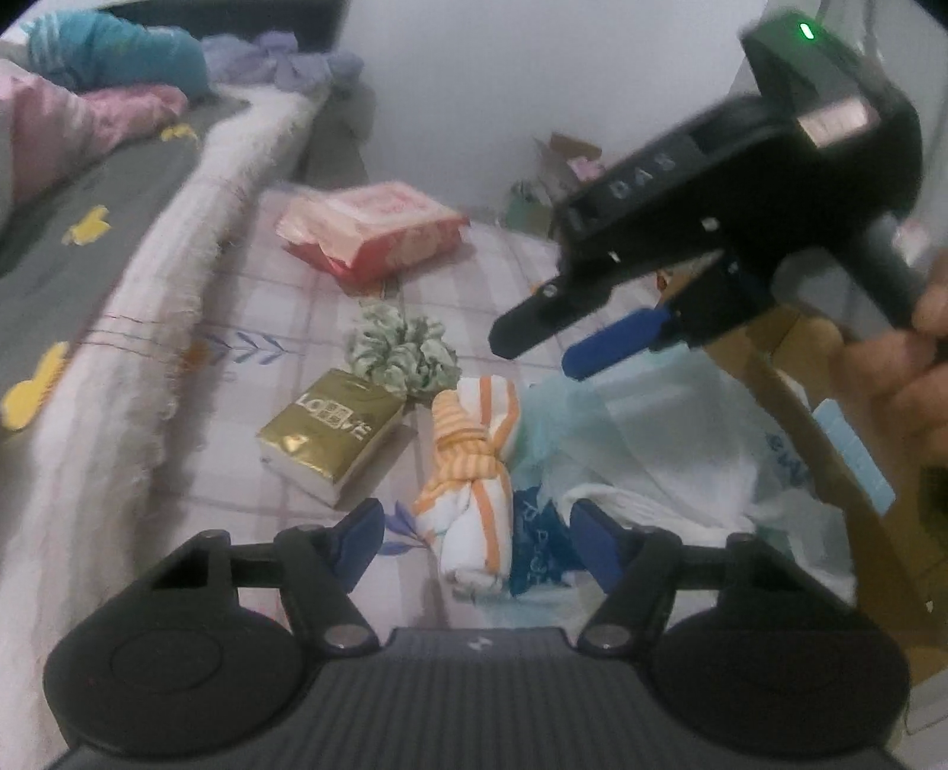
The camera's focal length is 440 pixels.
Operator: Starting from the centre of the picture, which direction leads toward the light blue cloth at (274, 60), left or right?
Robot: left
Operator: In photo terms, if a rope tied to the light blue cloth at (274, 60) is pulled rightwards, does the light blue cloth at (274, 60) move away from the centre or toward the centre?
Robot: toward the centre
